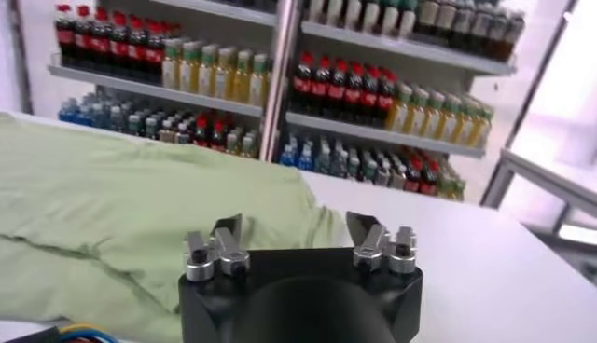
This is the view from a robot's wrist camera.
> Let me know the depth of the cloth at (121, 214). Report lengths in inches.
12.7 inches
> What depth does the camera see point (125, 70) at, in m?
1.288 metres
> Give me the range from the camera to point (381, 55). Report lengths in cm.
150.9 centimetres
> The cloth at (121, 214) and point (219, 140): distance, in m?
1.067 metres
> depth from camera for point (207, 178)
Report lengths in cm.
43.6 centimetres
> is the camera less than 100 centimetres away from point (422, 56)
no
